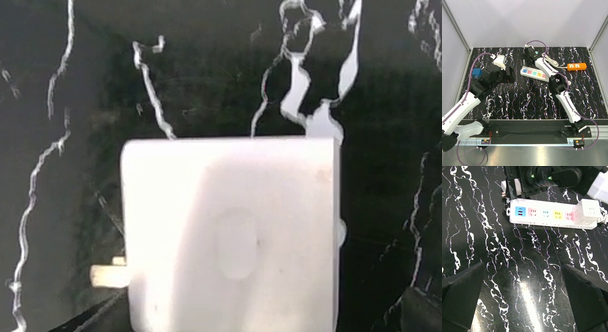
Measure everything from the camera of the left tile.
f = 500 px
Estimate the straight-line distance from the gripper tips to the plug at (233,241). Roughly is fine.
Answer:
approx 3cm
